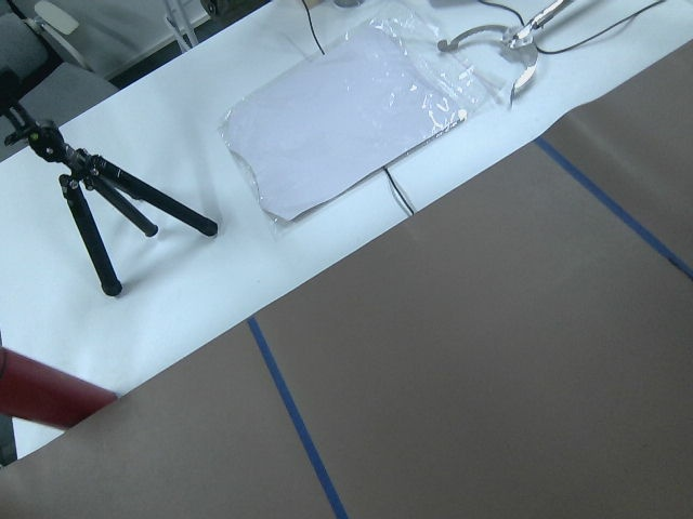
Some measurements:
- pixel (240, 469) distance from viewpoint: 50.4 cm
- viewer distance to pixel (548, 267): 52.7 cm
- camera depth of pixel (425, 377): 50.4 cm
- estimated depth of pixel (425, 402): 49.2 cm
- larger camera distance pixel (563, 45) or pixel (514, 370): Pixel (563, 45)
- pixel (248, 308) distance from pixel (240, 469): 25.1 cm
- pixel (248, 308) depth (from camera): 70.8 cm
